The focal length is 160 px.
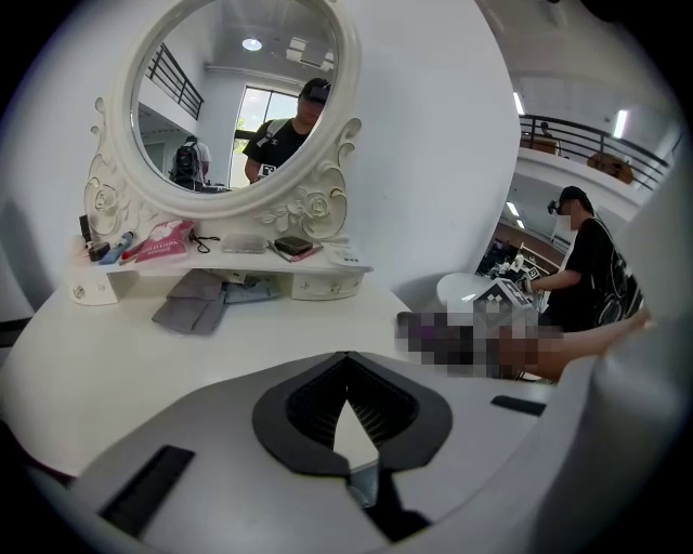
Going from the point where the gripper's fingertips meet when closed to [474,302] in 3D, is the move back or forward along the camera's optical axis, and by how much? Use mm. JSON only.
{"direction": "forward", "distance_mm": 112}

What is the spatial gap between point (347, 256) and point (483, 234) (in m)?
1.17

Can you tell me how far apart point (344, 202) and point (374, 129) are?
8.86 inches

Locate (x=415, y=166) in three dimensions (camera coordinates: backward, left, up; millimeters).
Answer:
(-455, -231, 360)

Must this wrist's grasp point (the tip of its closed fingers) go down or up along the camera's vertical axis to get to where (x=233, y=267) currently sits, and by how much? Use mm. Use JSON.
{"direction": "up", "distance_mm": 66}

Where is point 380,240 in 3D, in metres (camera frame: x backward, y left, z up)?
(-0.559, -0.125, 0.122)

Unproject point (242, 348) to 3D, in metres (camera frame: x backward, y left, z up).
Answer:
(-0.215, 0.158, -0.113)

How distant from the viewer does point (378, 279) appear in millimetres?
658

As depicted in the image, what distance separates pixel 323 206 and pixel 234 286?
0.27 m

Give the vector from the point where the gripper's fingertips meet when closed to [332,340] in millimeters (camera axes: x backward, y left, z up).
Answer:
(-174, 30, -65)

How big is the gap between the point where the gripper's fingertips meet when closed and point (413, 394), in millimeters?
56

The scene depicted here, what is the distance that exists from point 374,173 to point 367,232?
0.588ft

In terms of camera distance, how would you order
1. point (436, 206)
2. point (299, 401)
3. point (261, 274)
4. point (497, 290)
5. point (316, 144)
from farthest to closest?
point (436, 206) → point (261, 274) → point (316, 144) → point (497, 290) → point (299, 401)

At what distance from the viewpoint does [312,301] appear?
1.176 ft

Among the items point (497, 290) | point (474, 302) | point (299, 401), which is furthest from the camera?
point (474, 302)

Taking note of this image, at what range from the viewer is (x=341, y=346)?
276 mm

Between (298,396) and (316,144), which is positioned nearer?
(298,396)

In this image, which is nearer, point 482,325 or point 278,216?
point 482,325

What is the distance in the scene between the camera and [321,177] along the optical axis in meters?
0.34

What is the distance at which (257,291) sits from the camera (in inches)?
12.64

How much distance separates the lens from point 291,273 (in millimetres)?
322

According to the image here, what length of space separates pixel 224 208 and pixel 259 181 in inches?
3.52

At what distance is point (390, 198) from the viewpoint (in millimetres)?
485

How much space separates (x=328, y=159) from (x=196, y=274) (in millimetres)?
365

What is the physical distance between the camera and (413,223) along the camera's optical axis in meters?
0.58

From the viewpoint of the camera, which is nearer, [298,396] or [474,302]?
[298,396]

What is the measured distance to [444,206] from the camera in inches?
24.23
